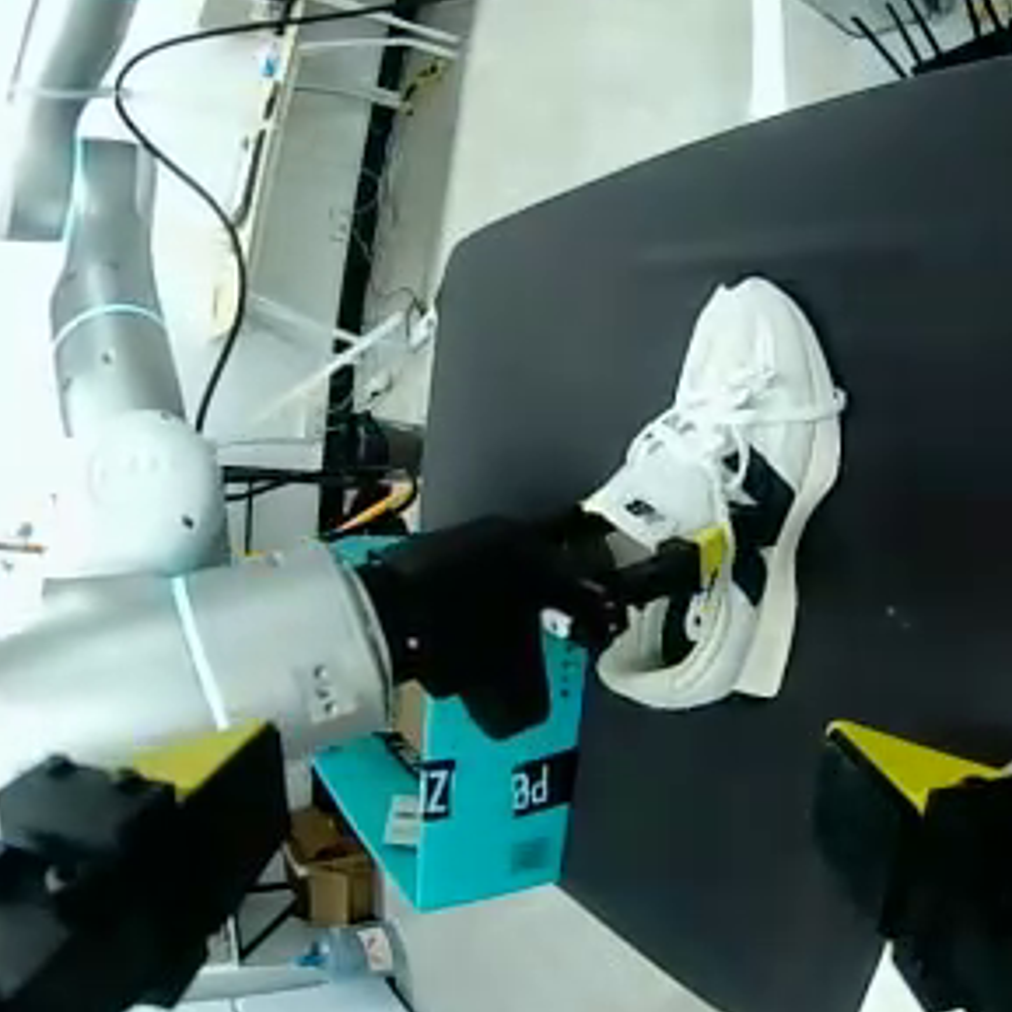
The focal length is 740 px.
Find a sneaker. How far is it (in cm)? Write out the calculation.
Pixel: (740, 460)
Opposite edges: (654, 704), (766, 284)
Span in the image = sqrt((766 - 654)^2 + (704 - 284)^2) = 435 px
True span ≈ 27.7 cm
Distance from the camera = focal length * true span / span in the image = 740 * 27.7 / 435 = 47.1 cm
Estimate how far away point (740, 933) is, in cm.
47.1
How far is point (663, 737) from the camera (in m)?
0.566
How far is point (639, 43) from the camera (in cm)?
184.4
